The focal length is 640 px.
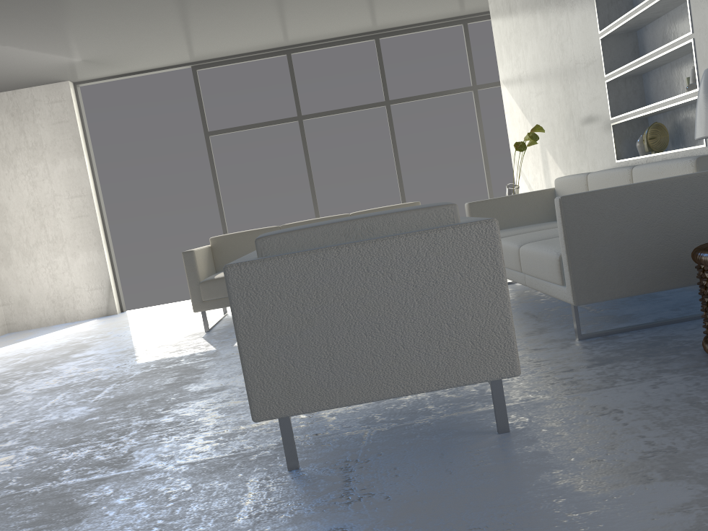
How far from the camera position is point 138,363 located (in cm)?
379

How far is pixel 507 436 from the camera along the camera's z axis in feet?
5.72

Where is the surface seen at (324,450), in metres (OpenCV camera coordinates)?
(-0.09, 0.54, 1.88)

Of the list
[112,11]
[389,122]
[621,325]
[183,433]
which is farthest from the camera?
[389,122]

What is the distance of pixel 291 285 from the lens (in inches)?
67.2

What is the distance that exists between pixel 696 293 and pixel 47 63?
5.72 meters

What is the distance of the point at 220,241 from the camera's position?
5.08 m

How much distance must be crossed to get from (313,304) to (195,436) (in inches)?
32.6

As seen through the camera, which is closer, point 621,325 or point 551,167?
point 621,325

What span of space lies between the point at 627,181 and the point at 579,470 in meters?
2.12

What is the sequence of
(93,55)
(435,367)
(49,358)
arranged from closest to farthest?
(435,367)
(49,358)
(93,55)

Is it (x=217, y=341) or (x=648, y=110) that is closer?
(x=648, y=110)

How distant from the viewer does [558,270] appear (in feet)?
8.62

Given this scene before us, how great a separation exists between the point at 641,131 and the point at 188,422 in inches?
120

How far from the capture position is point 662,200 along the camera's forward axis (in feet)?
8.24

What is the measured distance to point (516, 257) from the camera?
3224 millimetres

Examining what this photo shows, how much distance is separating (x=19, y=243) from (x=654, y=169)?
627cm

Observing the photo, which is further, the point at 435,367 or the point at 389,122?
the point at 389,122

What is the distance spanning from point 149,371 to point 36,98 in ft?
14.8

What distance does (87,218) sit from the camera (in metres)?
6.80

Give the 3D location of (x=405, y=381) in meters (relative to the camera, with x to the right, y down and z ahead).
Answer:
(0.14, 0.31, 1.74)

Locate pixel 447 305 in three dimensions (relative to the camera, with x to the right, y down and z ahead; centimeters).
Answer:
(25, 11, 172)

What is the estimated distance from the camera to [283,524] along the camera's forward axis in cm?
146
